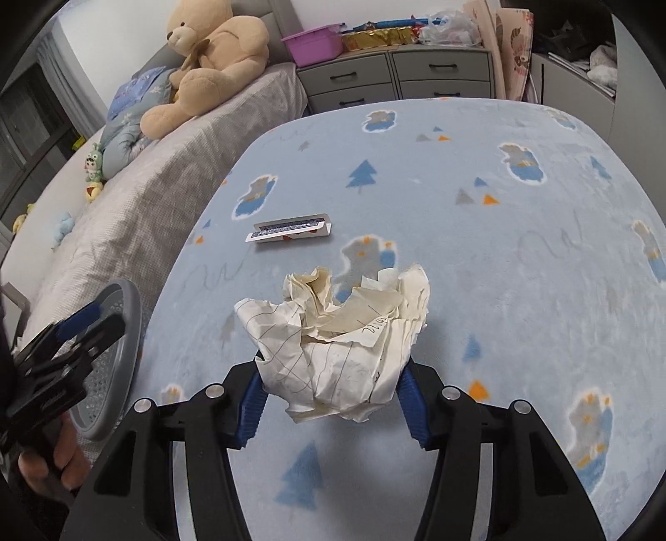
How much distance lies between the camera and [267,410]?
165 millimetres

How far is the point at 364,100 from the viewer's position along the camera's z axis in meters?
1.034

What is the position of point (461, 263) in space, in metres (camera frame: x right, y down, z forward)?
(0.100, -0.012, 0.181)

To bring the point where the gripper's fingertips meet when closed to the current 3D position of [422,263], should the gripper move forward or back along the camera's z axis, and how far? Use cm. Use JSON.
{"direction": "forward", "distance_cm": 6.4}

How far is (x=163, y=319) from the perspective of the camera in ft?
0.826

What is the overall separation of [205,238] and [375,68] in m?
1.132

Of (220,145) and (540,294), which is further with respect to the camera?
(220,145)

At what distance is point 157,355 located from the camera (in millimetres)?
226

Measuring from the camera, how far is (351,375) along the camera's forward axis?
94mm

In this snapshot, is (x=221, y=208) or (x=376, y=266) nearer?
(x=376, y=266)

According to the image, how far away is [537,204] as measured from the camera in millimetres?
184

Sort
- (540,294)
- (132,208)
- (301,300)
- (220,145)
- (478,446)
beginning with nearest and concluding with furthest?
(478,446), (301,300), (540,294), (132,208), (220,145)

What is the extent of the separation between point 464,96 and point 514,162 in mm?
1041

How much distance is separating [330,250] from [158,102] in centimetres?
150.2

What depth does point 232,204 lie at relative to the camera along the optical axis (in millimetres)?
330

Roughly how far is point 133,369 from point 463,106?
0.610 metres

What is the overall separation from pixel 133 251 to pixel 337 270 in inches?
20.74

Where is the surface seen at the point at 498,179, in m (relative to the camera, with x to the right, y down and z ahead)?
(0.175, -0.106, 0.215)

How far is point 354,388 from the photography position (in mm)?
93

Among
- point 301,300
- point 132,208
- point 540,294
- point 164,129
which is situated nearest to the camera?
point 301,300

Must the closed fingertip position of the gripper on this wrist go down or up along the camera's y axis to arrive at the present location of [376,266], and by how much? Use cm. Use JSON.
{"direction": "up", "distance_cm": 4.6}

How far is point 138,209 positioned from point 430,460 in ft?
2.215

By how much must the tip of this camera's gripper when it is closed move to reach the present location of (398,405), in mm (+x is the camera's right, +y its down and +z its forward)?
(40, 43, 14)

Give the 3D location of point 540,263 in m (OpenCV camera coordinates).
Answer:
(0.167, -0.013, 0.157)

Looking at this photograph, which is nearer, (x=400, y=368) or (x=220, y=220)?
(x=400, y=368)

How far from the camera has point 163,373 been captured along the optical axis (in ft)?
0.691

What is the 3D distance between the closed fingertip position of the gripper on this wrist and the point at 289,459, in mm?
92
